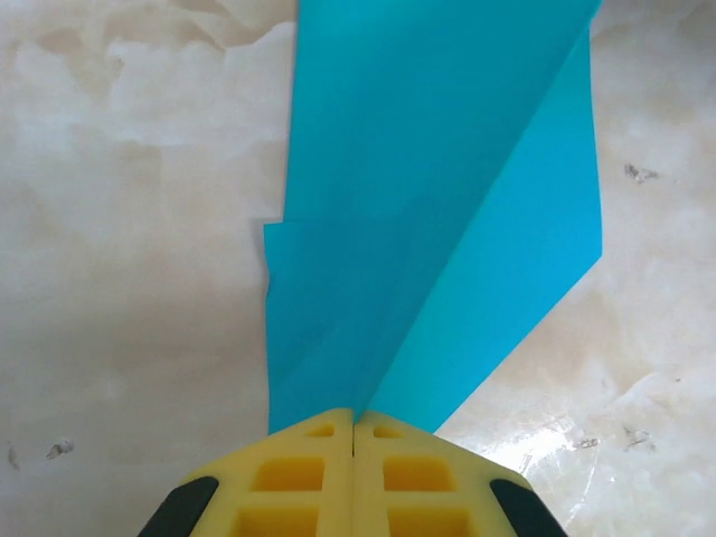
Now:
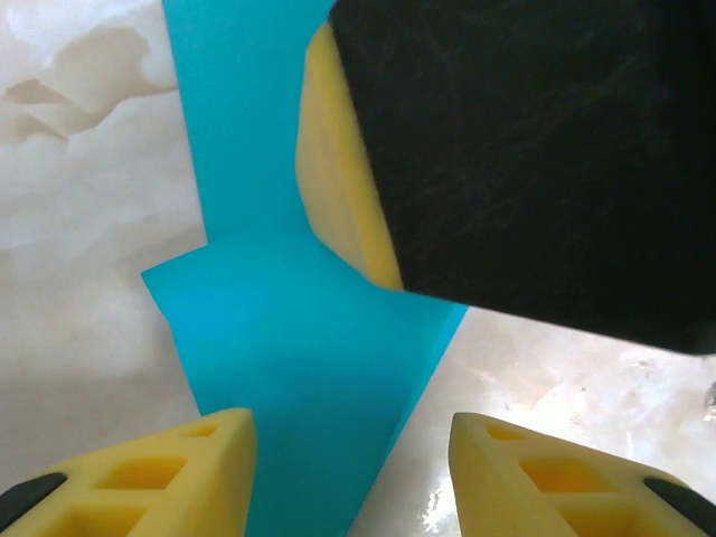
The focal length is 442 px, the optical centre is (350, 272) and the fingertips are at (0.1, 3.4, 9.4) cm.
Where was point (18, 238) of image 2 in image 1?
[169, 138]
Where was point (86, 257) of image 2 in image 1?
[229, 168]
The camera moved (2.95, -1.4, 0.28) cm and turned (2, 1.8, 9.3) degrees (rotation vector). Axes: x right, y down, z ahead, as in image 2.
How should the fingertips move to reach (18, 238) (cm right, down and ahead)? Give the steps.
Match in image 1: (169, 138)
Lens distortion: small
Without the rotation = (169, 138) rotated by (-2, -1.8, -9.3) degrees = (136, 185)
Disparity in x = 136 - 18 = 118 px
Pixels from centre = 136 - 350 = -214 px
Depth = (focal length × move right - pixels from centre × move ahead) / disparity = (442 × 2.95 - (-214) × 0.28) / 118 = (1303.9 - (-59.92)) / 118 = 1363.82 / 118 = 11.6 cm
Right of the camera ≈ -8.9 cm
Down from the camera ≈ -0.9 cm
Offset = (right, down, depth) - fingertips = (-8.9, -0.9, 11.6) - (0.1, 3.4, 9.4) = (-9.0, -4.3, 2.2) cm
Between the fingers? no
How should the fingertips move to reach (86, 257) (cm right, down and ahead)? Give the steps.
Match in image 1: (229, 168)
Lens distortion: small
Without the rotation = (229, 168) rotated by (-2, -1.8, -9.3) degrees = (201, 205)
Disparity in x = 201 - 86 = 115 px
Pixels from centre = 201 - 350 = -149 px
Depth = (focal length × move right - pixels from centre × move ahead) / disparity = (442 × 2.95 - (-149) × 0.28) / 115 = (1303.9 - (-41.72)) / 115 = 1345.62 / 115 = 11.7 cm
Right of the camera = (x - centre x) × depth / focal length = (86 - 350) × 11.7 / 442 = -7.0 cm
Down from the camera = (y - centre y) × depth / focal length = (257 - 272) × 11.7 / 442 = -0.4 cm
Offset = (right, down, depth) - fingertips = (-7.0, -0.4, 11.7) - (0.1, 3.4, 9.4) = (-7.1, -3.8, 2.3) cm
Between the fingers? no
